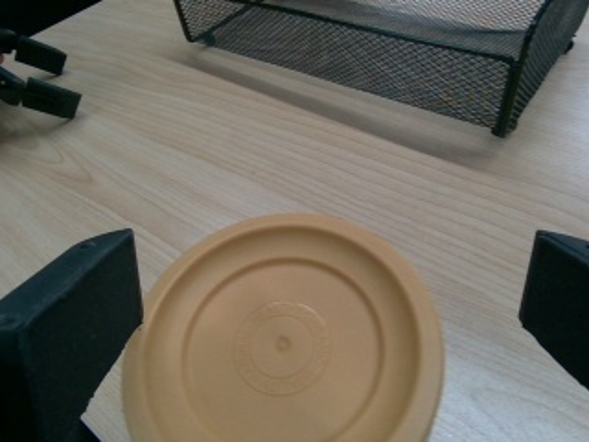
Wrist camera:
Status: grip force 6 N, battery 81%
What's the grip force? 6 N
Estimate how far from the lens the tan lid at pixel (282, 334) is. 4.2 inches.
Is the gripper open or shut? The gripper is open, with its jaws wide apart.
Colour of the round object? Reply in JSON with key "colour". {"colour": "pale orange"}
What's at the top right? a black wire mesh tray
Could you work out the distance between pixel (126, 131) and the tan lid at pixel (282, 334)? 10.7 inches.
